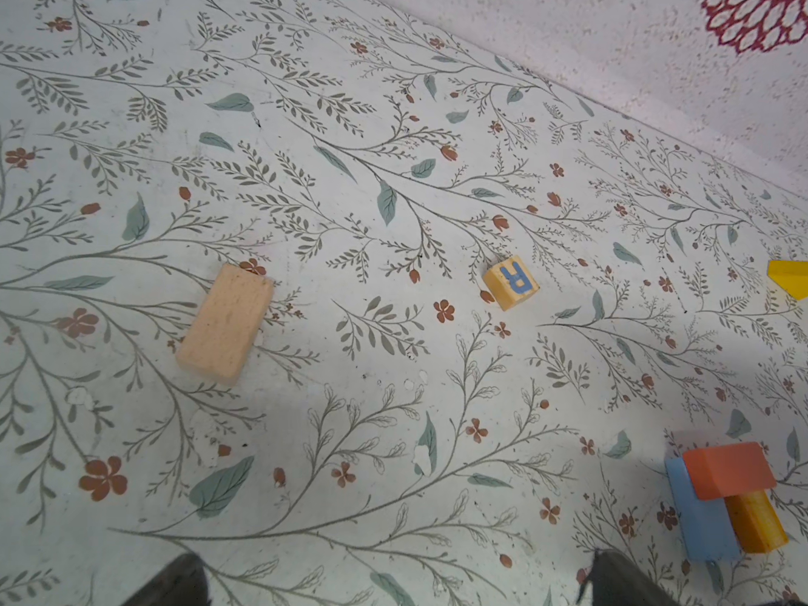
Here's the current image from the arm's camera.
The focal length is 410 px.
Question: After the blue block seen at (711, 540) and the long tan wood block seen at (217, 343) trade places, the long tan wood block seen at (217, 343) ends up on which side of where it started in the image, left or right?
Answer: right

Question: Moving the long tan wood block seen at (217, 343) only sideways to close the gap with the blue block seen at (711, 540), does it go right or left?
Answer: right

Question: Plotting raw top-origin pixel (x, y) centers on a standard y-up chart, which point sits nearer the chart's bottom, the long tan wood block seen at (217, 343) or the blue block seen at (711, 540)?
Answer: the long tan wood block

